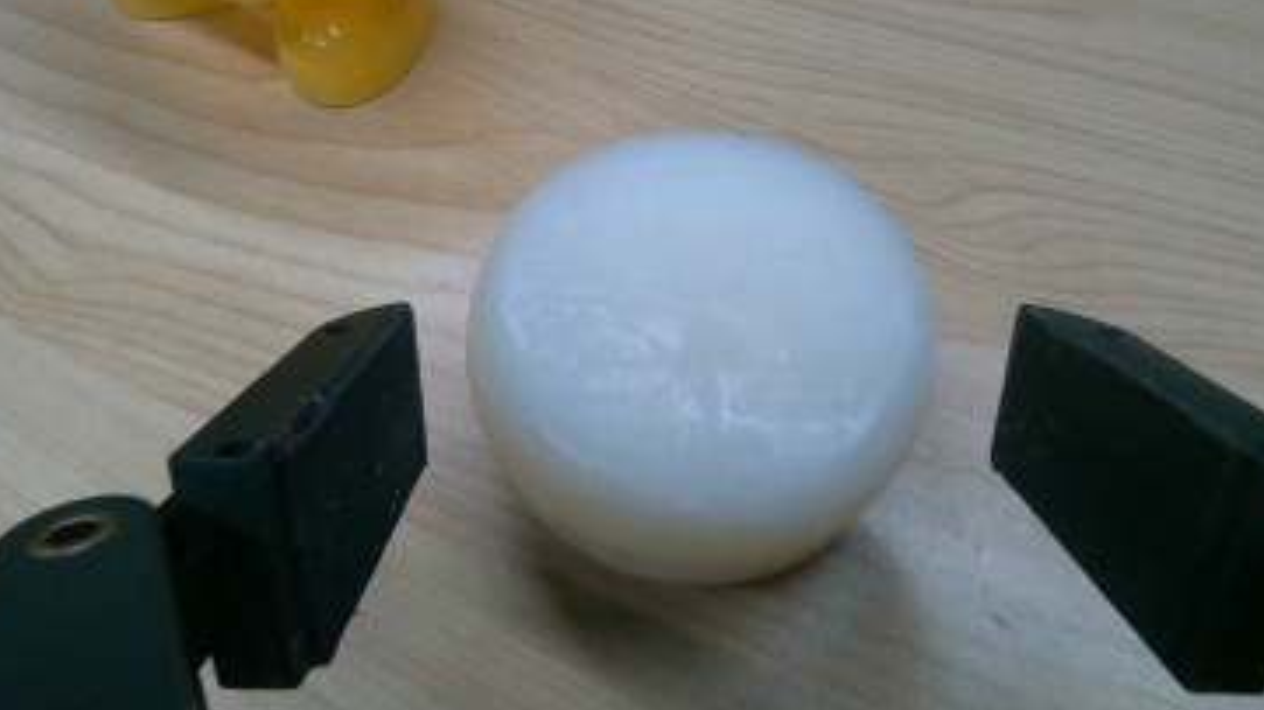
* **the white ball at 702,344 width (m):** 0.061
